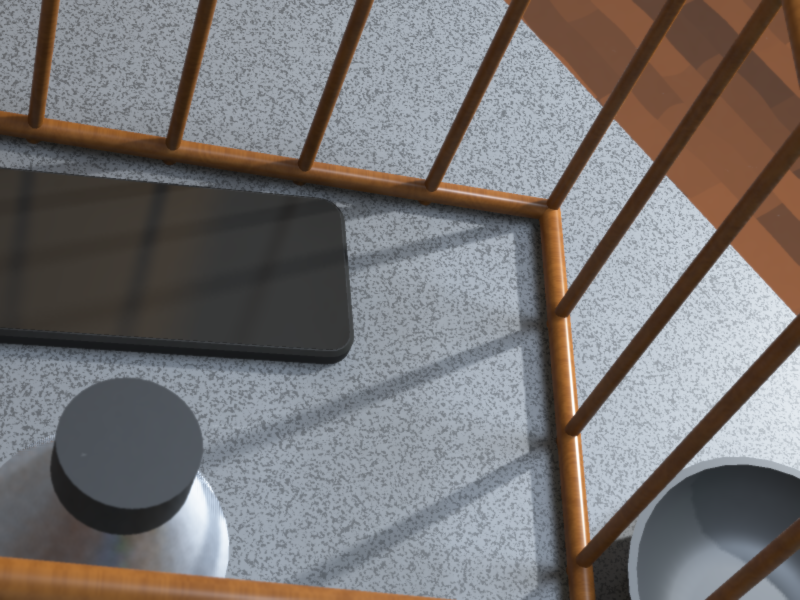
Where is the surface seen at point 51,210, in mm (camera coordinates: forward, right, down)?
(526, -120, -31)

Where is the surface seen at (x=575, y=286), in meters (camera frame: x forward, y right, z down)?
(0.545, 0.063, -0.005)

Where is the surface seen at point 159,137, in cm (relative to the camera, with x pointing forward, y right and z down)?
(55.4, -8.7, -5.9)

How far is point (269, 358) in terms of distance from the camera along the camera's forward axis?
20.64 inches

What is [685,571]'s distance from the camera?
20.58 inches

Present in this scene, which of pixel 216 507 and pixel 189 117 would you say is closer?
pixel 216 507

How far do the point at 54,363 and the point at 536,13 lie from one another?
1.32 metres

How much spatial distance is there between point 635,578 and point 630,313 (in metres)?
0.12

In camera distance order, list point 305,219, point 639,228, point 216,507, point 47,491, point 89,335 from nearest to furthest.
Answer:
1. point 47,491
2. point 216,507
3. point 89,335
4. point 305,219
5. point 639,228

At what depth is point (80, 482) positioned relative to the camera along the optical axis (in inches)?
12.00

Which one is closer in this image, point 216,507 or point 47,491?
point 47,491

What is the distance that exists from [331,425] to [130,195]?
109 mm

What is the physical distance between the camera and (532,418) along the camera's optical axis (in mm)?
544

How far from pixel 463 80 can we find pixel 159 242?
160 millimetres

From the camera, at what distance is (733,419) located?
1.866 feet

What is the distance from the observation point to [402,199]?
582 millimetres

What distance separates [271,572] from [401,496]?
54mm

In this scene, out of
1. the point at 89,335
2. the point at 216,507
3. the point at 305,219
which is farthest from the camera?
the point at 305,219

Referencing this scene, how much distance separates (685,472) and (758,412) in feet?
0.23

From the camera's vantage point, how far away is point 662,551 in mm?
519

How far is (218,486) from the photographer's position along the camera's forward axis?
0.50m

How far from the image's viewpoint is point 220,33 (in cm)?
60.2
